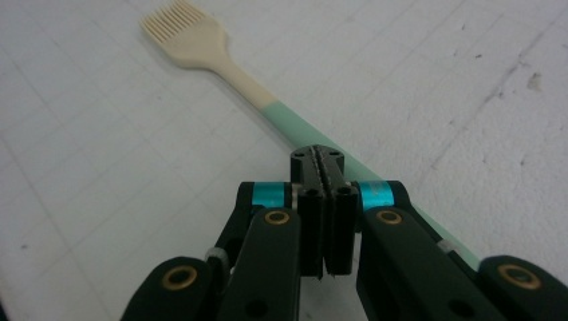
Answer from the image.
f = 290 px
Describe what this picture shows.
A black robot gripper with its jaws closed is in front of a brush with a cream head and a pale green handle, lying on a scuffed white surface.
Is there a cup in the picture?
No, there isn't.
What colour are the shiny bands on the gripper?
Bright blue
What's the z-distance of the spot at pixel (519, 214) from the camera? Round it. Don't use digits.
Ten centimetres.
